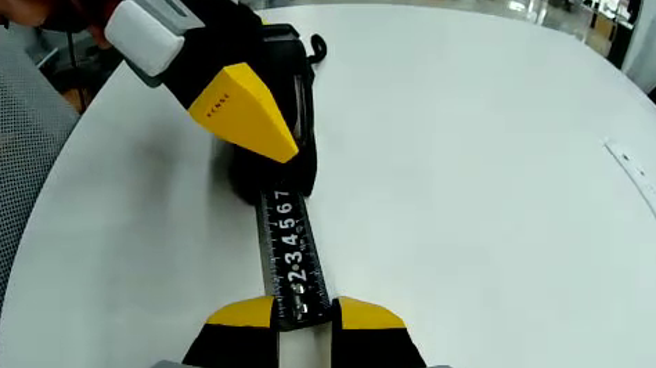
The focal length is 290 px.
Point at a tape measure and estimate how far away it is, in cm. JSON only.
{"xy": [289, 253], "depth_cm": 13.2}
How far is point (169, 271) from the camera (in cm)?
13.5
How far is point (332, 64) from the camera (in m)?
0.298
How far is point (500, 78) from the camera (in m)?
0.297
